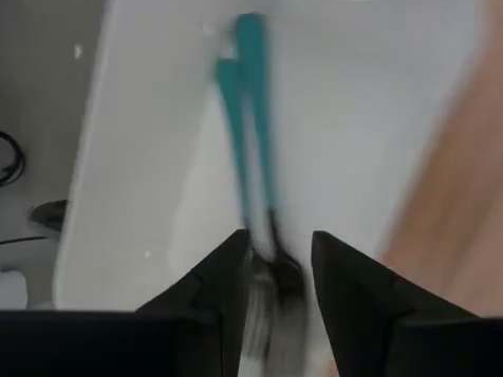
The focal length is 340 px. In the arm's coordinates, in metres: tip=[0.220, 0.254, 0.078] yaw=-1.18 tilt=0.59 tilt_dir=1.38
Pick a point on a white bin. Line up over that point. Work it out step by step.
White bin: at (372, 53)
Where the gripper would land: (353, 220)
Offset right in the image: about 0.010 m
Offset up in the image: about 0.086 m
Image right, in the arm's axes = (cos(yaw), sin(yaw)) = (cos(-1.18), sin(-1.18)) = (0.381, -0.925)
Image up, in the arm's axes = (-sin(yaw), cos(yaw)) = (0.925, 0.381)
Move = offset right * image right + offset up * image up = 0.010 * (0.381, -0.925) + 0.086 * (0.925, 0.381) = (0.083, 0.024) m
New position = tip + move = (0.220, 0.254) + (0.083, 0.024) = (0.303, 0.278) m
Distance to move = sqrt(0.083^2 + 0.024^2) = 0.086 m
Already lined up (within 0.02 m)? 0.086 >= 0.02, so no
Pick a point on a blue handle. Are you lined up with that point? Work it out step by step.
Blue handle: at (249, 24)
Where the gripper would land: (353, 220)
Offset right in the image: about -0.054 m
Offset up in the image: about 0.109 m
Image right, in the arm's axes = (cos(yaw), sin(yaw)) = (cos(-1.18), sin(-1.18)) = (0.381, -0.925)
Image up, in the arm's axes = (-sin(yaw), cos(yaw)) = (0.925, 0.381)
Move = offset right * image right + offset up * image up = -0.054 * (0.381, -0.925) + 0.109 * (0.925, 0.381) = (0.080, 0.091) m
New position = tip + move = (0.220, 0.254) + (0.080, 0.091) = (0.300, 0.345) m
Distance to move = sqrt(0.080^2 + 0.091^2) = 0.121 m
Lined up (within 0.02 m)? 0.121 >= 0.02, so no
